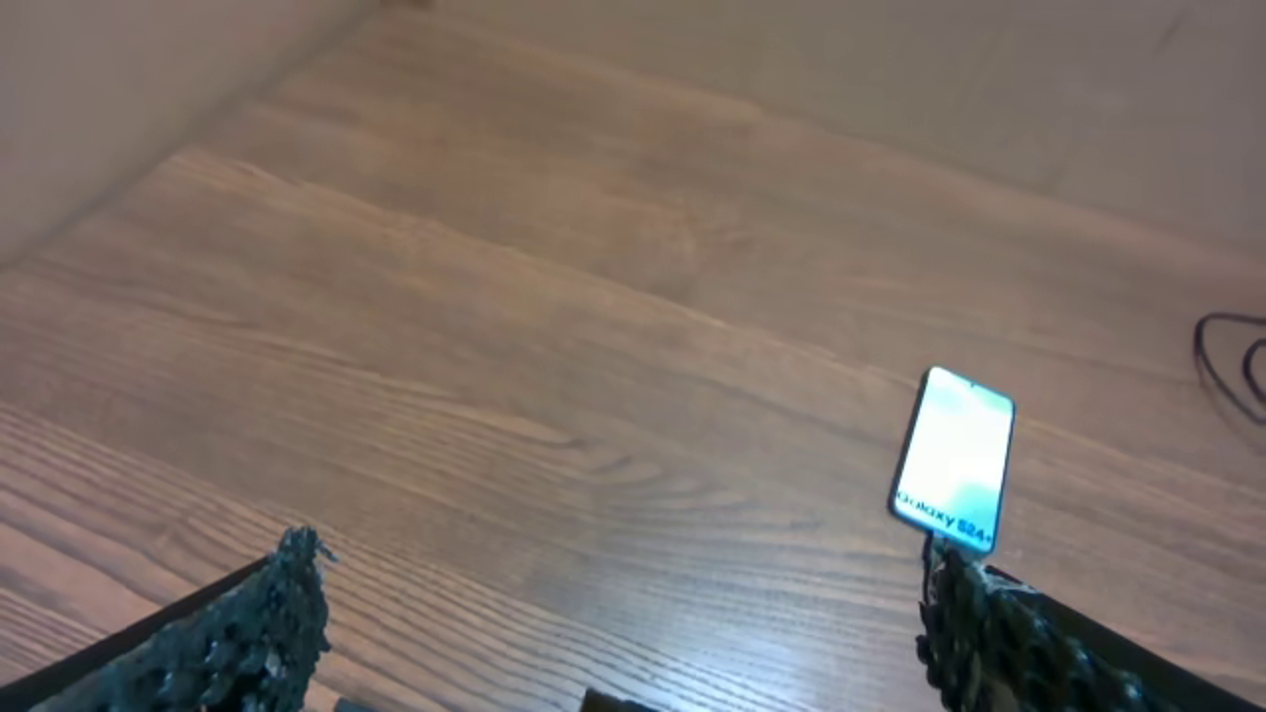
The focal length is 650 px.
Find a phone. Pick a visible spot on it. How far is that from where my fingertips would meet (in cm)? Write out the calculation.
Where the fingertips would meet: pixel (628, 584), depth ≈ 9.5 cm
Phone: pixel (956, 453), depth ≈ 50.0 cm
Forward = object depth - fingertip depth = 50.0 - 9.5 = 40.5 cm
Right of the fingertips ≈ 25.2 cm
Down from the fingertips ≈ 4.2 cm
Straight-line distance = √(forward² + right² + down²) = √(40.5² + 25.2² + 4.2²) = 47.9 cm
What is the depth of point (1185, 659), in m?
0.43
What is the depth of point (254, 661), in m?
0.08
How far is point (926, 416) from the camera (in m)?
0.52
